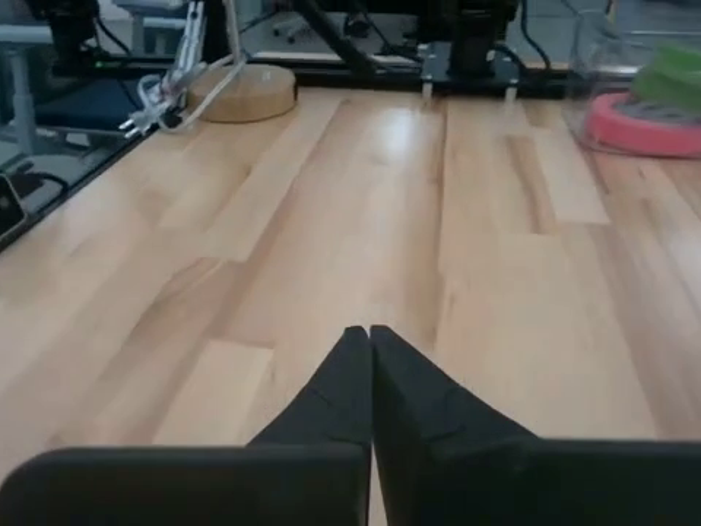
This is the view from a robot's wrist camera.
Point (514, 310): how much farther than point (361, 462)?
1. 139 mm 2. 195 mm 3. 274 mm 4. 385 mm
3. 274 mm
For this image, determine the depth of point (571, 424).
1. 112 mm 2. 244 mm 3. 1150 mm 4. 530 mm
2. 244 mm
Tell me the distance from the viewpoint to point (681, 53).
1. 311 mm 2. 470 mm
2. 470 mm
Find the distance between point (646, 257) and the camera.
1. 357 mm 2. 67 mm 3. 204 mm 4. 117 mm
1. 357 mm
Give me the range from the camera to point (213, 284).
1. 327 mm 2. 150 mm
1. 327 mm
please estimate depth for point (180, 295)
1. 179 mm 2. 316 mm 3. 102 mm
2. 316 mm
